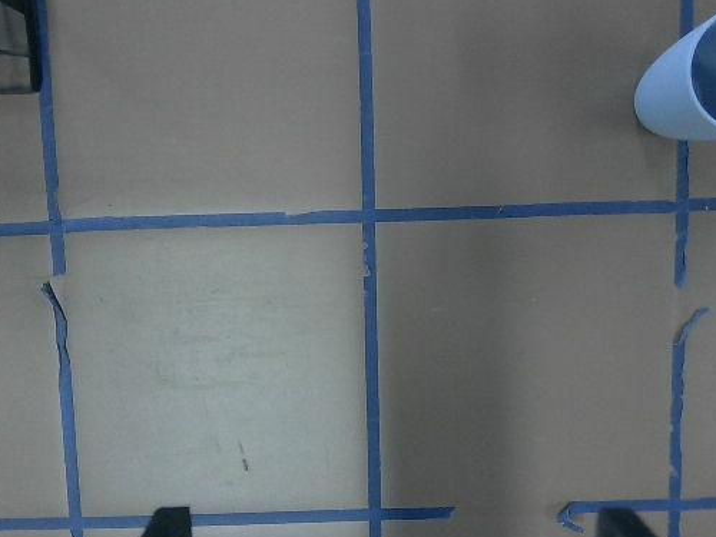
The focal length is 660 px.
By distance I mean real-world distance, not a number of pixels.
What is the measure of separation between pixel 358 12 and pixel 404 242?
0.17 metres

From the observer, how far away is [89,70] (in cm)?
49.3

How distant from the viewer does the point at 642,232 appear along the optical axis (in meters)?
0.52

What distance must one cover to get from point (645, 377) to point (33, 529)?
1.653ft

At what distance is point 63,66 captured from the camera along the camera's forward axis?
1.616ft

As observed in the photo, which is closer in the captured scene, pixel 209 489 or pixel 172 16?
pixel 172 16

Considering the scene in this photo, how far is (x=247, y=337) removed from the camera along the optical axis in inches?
20.26

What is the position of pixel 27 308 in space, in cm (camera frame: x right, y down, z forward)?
(-25.7, 3.1, 50.7)

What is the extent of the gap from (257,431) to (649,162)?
1.208ft

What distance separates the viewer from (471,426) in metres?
0.53

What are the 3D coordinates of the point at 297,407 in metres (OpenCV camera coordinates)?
(-0.048, 0.110, 0.521)

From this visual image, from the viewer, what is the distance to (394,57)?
0.50 metres

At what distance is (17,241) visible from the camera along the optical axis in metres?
0.50

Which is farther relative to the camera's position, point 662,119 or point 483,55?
point 483,55

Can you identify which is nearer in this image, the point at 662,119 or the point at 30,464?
the point at 662,119

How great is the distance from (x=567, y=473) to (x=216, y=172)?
1.196 feet

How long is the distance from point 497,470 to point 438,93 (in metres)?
0.30

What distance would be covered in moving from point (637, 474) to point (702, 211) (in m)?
0.21

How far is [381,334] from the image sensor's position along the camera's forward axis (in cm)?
51.8

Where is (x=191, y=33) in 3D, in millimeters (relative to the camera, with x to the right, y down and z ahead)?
(-124, -175, 494)

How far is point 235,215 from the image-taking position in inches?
19.92
